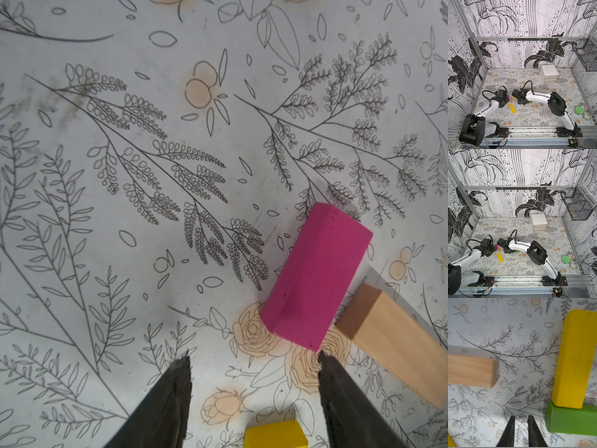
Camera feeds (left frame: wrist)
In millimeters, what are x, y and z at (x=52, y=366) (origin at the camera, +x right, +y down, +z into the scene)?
(-66, 52, 105)

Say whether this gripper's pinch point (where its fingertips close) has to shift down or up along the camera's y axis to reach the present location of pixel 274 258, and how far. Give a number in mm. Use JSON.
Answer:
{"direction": "up", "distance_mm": 35}

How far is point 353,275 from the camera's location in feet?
0.377

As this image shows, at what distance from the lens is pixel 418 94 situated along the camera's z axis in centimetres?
12.7

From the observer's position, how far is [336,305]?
4.51 inches

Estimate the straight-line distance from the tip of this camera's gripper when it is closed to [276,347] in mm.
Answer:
38

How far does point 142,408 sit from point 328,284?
0.277 feet

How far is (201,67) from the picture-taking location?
10.2 centimetres

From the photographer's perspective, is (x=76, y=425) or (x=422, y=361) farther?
(x=422, y=361)

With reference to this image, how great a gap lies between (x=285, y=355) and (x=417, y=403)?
4.45 inches

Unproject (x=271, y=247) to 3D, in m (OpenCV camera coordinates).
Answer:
(0.023, 0.011, 0.119)

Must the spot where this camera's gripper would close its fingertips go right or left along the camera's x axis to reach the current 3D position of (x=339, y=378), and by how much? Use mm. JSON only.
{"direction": "right", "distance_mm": 26}

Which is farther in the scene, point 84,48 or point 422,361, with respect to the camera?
point 422,361

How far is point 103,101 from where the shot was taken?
9.7 cm

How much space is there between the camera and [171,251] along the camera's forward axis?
0.109 metres

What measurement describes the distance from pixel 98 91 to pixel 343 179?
112 millimetres

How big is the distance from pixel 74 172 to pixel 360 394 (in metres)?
0.116

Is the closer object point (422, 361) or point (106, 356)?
point (106, 356)

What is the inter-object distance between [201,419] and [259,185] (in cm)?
10.8

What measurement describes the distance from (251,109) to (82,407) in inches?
5.37

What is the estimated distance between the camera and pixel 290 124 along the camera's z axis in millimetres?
113

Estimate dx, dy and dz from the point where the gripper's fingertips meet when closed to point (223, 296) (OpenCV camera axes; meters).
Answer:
(-0.010, -0.019, 0.022)

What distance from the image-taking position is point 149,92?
0.100 meters

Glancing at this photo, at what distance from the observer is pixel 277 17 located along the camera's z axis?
106 mm

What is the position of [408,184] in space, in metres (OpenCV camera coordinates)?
(0.105, -0.021, 0.133)
